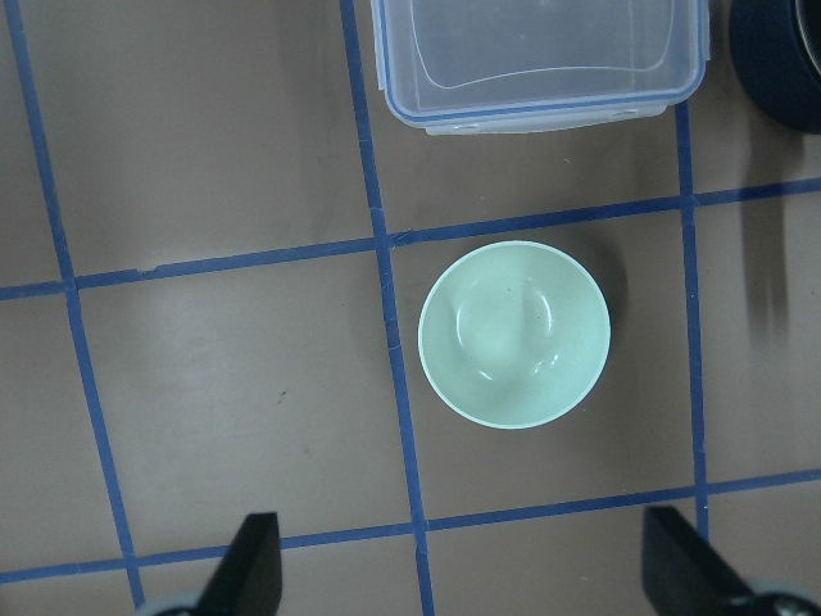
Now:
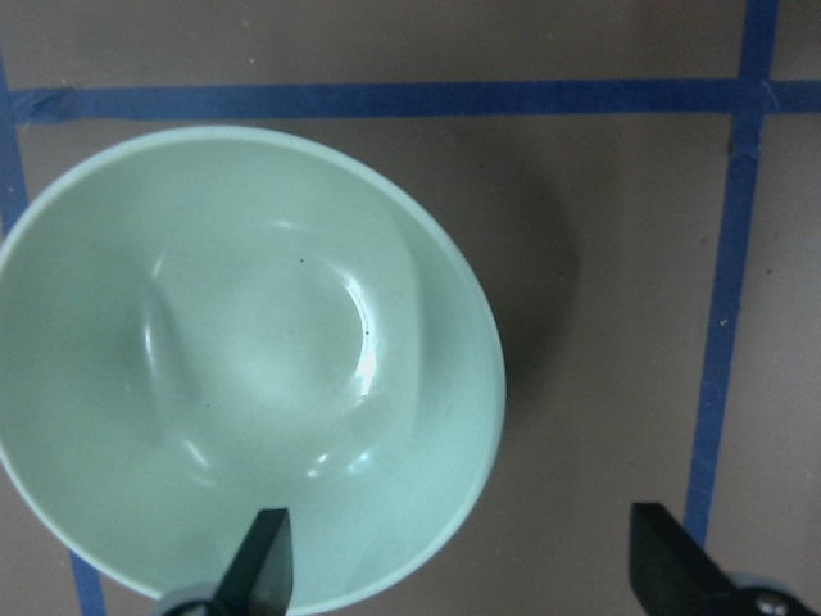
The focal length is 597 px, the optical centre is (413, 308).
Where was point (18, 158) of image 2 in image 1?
[389, 261]
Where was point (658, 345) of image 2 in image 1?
[666, 309]
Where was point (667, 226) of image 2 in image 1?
[661, 257]
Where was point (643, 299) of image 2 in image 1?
[656, 289]
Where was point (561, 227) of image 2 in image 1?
[616, 263]
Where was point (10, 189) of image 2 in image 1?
[386, 273]
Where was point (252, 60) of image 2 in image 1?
[484, 212]
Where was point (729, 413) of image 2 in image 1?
[703, 337]
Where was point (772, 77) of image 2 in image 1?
[694, 193]
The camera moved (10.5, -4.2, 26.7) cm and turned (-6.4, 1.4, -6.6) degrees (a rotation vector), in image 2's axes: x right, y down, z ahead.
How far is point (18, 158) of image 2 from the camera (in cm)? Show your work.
Same point in image 1: (389, 261)
Lens distortion: small
With the camera's turn undone = (389, 261) rotated by (6.4, -1.4, 6.6) degrees = (383, 190)
Disparity in x = 383 - 18 = 365 px
Pixels from centre = 383 - 413 = -30 px
Depth = (focal length × move right - pixels from centre × move ahead) / disparity = (597 × 10.5 - (-30) × 26.7) / 365 = (6268.5 - (-801)) / 365 = 7069.5 / 365 = 19.4 cm
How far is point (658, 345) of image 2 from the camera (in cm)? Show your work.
Same point in image 1: (666, 309)
Lens distortion: small
With the camera's turn undone = (666, 309) rotated by (6.4, -1.4, 6.6) degrees = (652, 271)
Disparity in y = 271 - 345 = -74 px
Pixels from centre = 271 - 308 = -37 px
Depth = (focal length × move down - pixels from centre × move ahead) / disparity = (597 × (-4.2) - (-37) × 26.7) / (-74) = (-2507.4 - (-987.9)) / (-74) = -1519.5 / (-74) = 20.5 cm
